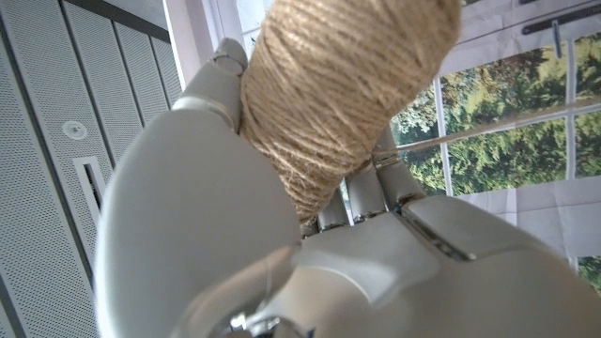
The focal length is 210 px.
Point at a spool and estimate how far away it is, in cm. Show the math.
Location: (339, 94)
Edges: (266, 17), (390, 119)
Span in the image = √((390 - 266)² + (119 - 17)²) = 161 px
Actual span ≈ 5.4 cm
Depth = focal length × actual span / span in the image = 210 × 5.4 / 161 = 7.0 cm
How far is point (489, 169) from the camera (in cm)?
42.5
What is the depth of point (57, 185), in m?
0.789
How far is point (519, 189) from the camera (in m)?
0.419
